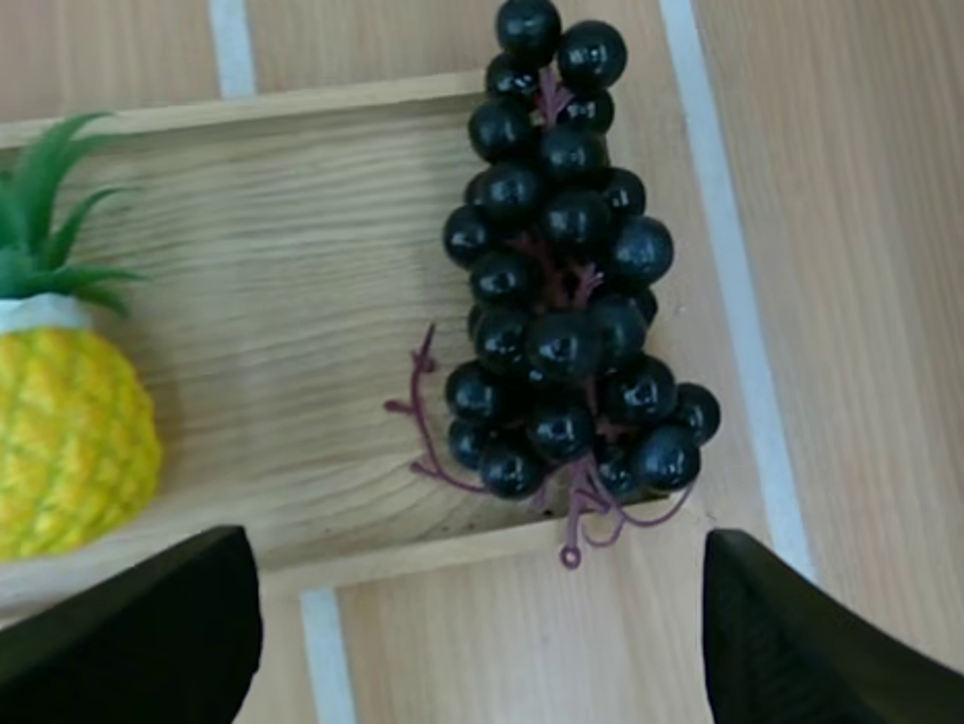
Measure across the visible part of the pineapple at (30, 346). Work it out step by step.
True size ≈ 11.0 cm
Endpoints: (23, 149), (39, 554)
Size in pixels = √((39 - 23)² + (554 - 149)²) = 405 px
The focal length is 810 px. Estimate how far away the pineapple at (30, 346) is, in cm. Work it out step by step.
Distance = focal length · true size / size in pixels = 810 · 11.0 / 405 = 22.0 cm
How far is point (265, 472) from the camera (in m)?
0.262
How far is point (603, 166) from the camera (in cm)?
24.3
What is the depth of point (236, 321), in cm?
26.5
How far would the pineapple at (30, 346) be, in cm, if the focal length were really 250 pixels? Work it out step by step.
Distance = focal length · true size / size in pixels = 250 · 11.0 / 405 = 6.8 cm
